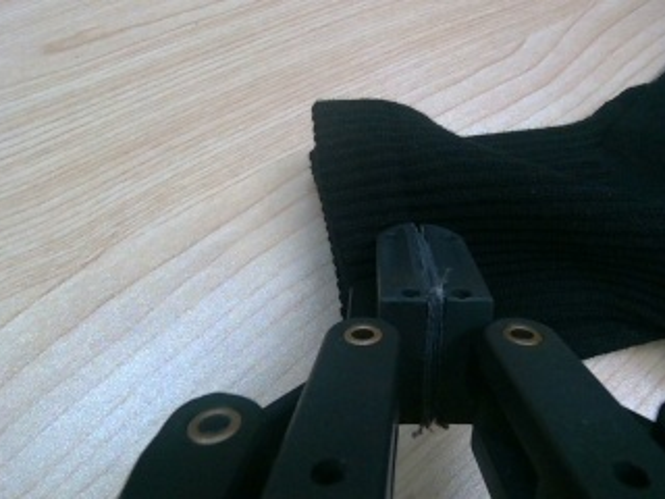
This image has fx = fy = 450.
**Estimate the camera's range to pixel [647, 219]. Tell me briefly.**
In this image, the depth of pixel [647, 219] is roughly 10 cm.

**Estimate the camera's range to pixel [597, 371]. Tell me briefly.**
In this image, the depth of pixel [597, 371] is roughly 10 cm.

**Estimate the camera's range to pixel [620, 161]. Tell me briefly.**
In this image, the depth of pixel [620, 161] is roughly 12 cm.

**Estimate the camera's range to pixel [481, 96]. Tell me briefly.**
In this image, the depth of pixel [481, 96] is roughly 15 cm.

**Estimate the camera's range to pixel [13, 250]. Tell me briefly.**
In this image, the depth of pixel [13, 250] is roughly 13 cm.

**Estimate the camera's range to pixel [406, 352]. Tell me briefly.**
In this image, the depth of pixel [406, 352] is roughly 7 cm.

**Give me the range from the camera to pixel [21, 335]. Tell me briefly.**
Relative to the camera, pixel [21, 335] sits at a depth of 12 cm.

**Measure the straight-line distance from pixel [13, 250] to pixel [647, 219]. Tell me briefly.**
The straight-line distance between pixel [13, 250] and pixel [647, 219] is 17 cm.

